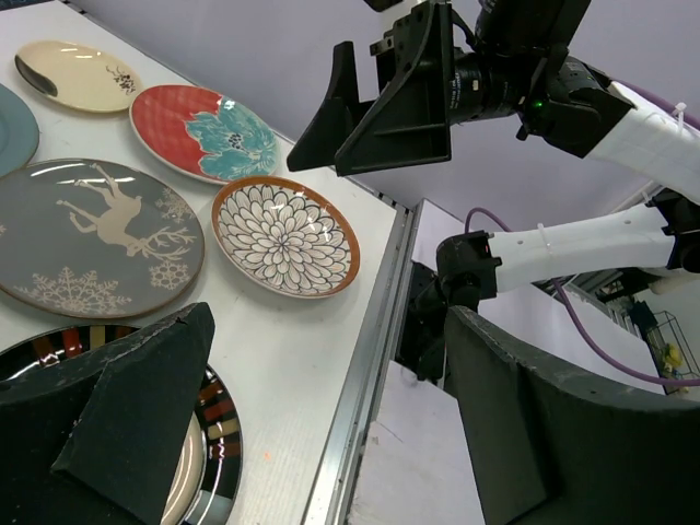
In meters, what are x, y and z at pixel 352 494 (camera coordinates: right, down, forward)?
(0.011, 0.227, 0.423)

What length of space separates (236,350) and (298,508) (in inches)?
6.51

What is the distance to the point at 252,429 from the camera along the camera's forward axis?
0.417 meters

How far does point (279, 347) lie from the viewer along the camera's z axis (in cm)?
48.8

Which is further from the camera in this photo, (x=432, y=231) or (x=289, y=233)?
(x=432, y=231)

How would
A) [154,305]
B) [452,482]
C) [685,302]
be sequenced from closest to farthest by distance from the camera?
[154,305] < [452,482] < [685,302]

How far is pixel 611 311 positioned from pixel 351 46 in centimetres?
88.3

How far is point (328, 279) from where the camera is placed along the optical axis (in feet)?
1.906

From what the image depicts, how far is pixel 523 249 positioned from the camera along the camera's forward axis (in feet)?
1.703

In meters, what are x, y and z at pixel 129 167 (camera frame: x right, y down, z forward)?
(-0.256, -0.119, 0.514)

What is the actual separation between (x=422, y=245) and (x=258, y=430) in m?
0.437

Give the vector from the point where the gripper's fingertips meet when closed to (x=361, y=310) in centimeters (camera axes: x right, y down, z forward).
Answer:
(3.2, 4.2, 43.7)

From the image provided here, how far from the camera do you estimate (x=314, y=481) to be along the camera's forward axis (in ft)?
1.361

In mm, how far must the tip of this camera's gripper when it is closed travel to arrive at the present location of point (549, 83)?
308

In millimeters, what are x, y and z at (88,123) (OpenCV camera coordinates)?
(-332, -188, 555)

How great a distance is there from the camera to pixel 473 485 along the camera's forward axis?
1.634 ft

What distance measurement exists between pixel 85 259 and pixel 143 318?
85mm

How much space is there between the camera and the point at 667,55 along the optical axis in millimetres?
596

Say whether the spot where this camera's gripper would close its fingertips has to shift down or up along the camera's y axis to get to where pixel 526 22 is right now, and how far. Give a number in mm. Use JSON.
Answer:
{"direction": "up", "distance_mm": 194}

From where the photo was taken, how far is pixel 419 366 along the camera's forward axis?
1.839ft

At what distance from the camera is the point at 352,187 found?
0.762 m

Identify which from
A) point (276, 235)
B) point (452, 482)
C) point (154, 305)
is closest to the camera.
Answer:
point (154, 305)

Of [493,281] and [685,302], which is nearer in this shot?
[493,281]

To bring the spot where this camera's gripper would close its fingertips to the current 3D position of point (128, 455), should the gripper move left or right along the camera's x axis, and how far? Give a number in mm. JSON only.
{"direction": "left", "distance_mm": 42}

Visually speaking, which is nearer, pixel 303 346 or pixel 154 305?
pixel 154 305

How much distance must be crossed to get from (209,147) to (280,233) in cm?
17.2

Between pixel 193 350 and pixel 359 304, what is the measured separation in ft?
1.518
